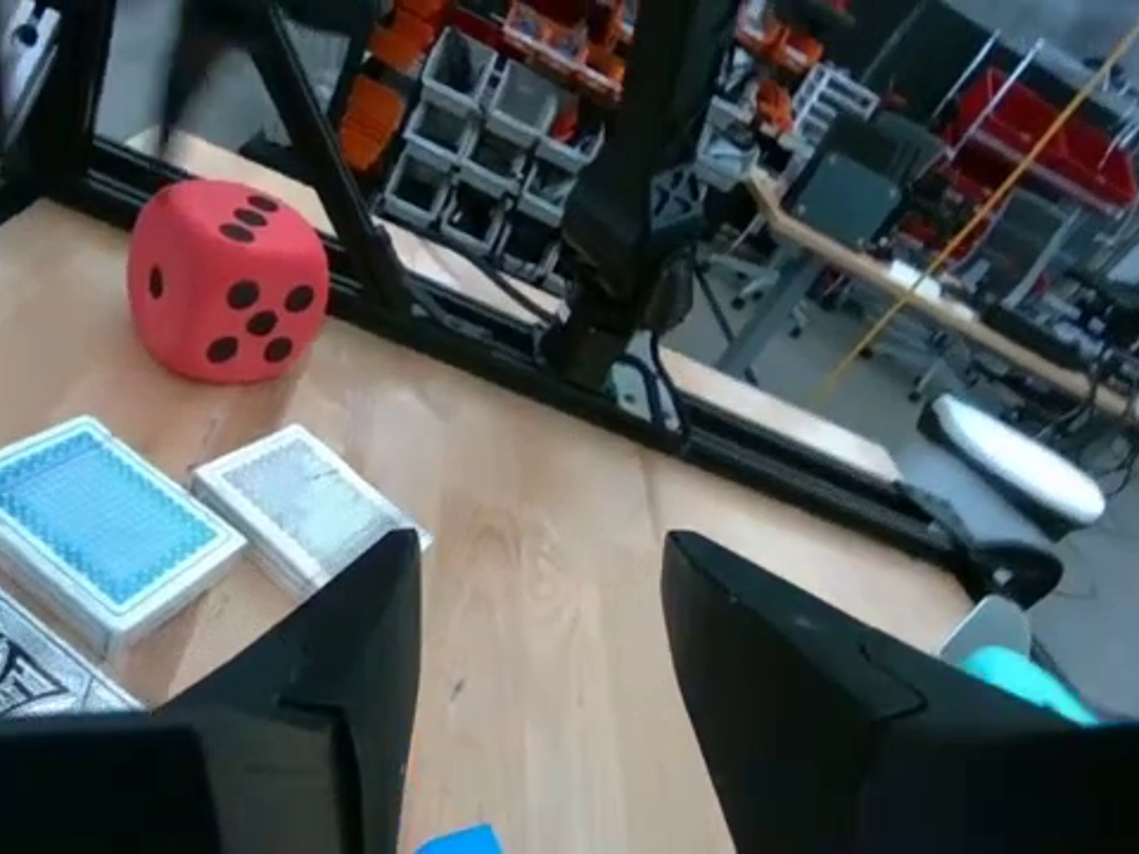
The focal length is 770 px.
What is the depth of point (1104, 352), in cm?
234.1
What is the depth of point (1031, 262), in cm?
363.9
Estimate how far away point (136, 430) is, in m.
0.352
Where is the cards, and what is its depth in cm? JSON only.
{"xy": [93, 513], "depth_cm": 28.6}
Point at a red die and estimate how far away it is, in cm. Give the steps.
Pixel: (228, 281)
Edges: (126, 281), (328, 281)
Span in pixels = 328 − 126 = 202 px
True span ≈ 9.9 cm
Distance from the camera = focal length × true span / span in pixels = 770 × 9.9 / 202 = 37.7 cm
